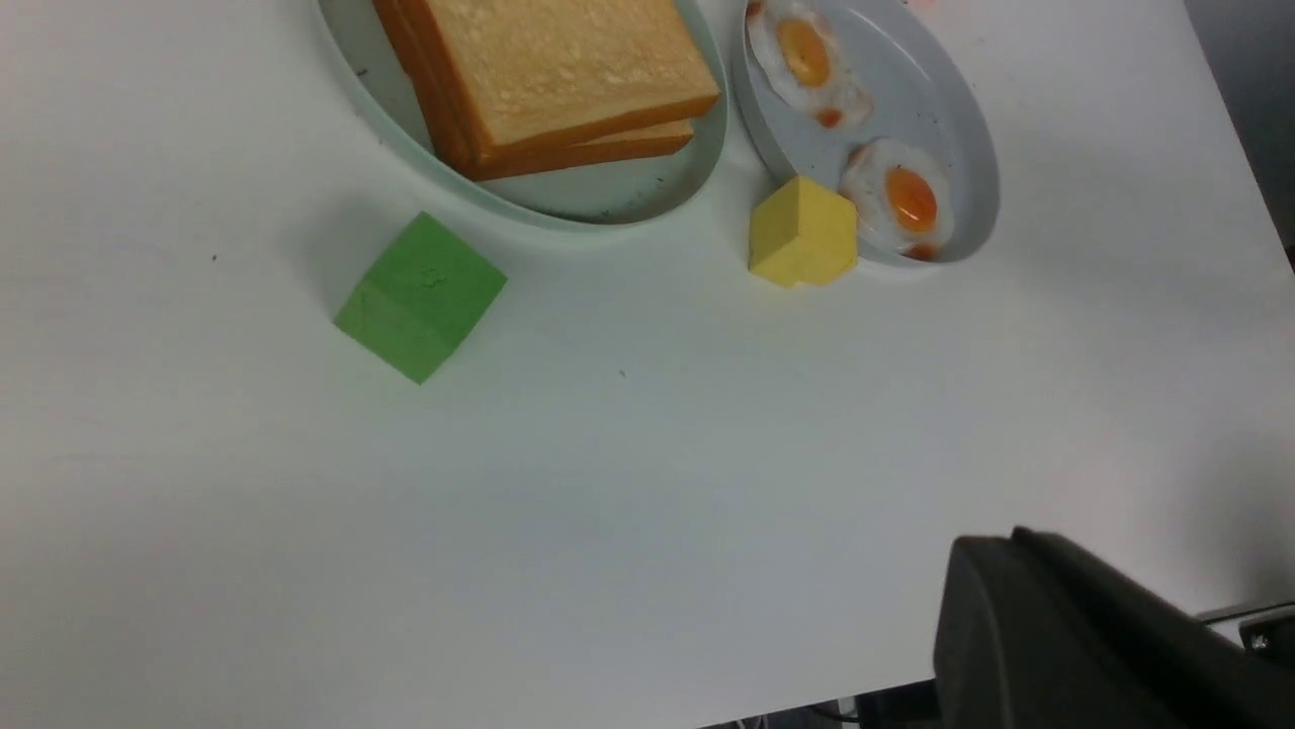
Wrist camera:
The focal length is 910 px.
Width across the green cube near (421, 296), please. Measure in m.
It measures about 0.036 meters.
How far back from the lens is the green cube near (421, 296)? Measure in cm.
Approximately 28.4 centimeters.
